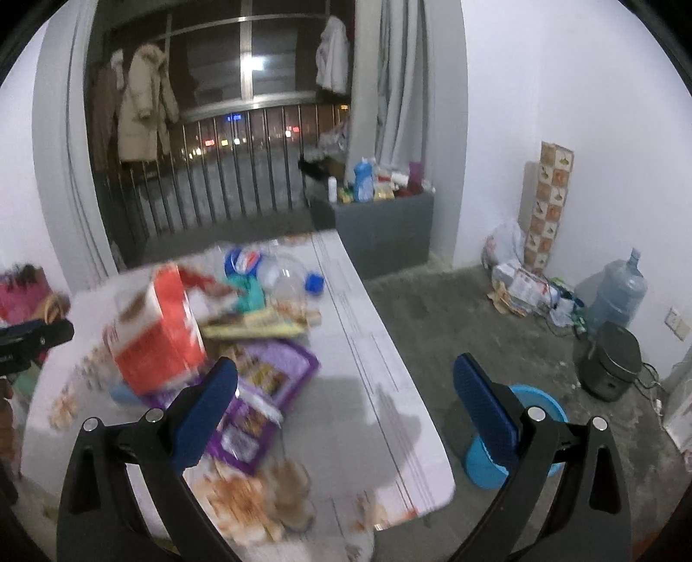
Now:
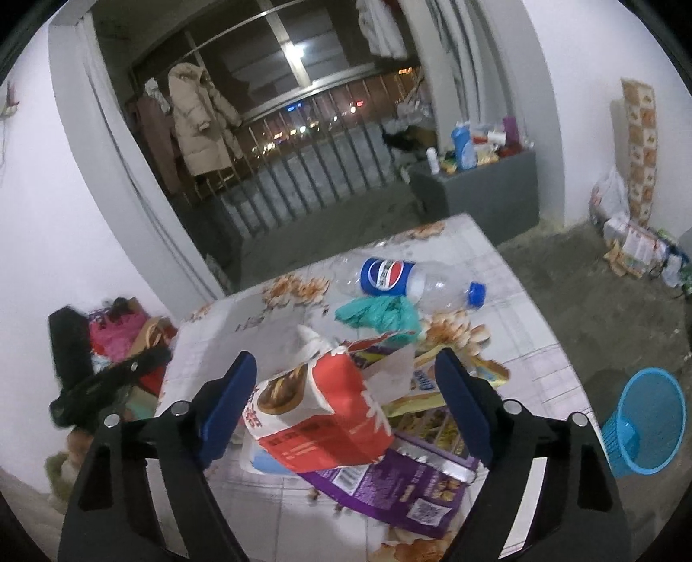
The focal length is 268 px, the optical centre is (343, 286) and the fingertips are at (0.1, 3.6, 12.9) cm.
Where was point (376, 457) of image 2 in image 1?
[190, 365]
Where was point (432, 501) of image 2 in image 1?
[242, 432]
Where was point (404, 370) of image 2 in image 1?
[219, 301]
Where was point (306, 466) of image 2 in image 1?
[144, 383]
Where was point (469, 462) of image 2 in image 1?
[277, 402]
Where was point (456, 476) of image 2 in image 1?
[264, 412]
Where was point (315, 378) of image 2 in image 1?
[155, 288]
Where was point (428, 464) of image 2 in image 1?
[240, 397]
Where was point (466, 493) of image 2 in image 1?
[276, 435]
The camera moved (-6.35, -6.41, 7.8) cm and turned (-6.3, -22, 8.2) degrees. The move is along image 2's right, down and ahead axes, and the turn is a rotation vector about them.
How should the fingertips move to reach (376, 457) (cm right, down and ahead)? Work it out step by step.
Match in image 1: (190, 365)
Lens distortion: too large to triangulate
Depth: about 16.4 cm
Right of the camera: about 2.4 cm
Down from the camera: about 12.4 cm
From the fingertips = (right, down, depth) - fingertips = (2.4, 12.4, 16.4) - (0.1, 3.6, 12.9) = (2.3, 8.8, 3.5) cm
Between the fingers? no
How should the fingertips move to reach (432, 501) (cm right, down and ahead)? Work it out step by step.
Match in image 1: (242, 432)
Lens distortion: too large to triangulate
Depth: about 16.0 cm
Right of the camera: about 7.5 cm
Down from the camera: about 18.2 cm
From the fingertips = (right, down, depth) - fingertips = (7.5, 18.2, 16.0) - (0.1, 3.6, 12.9) = (7.4, 14.6, 3.1) cm
Between the fingers? no
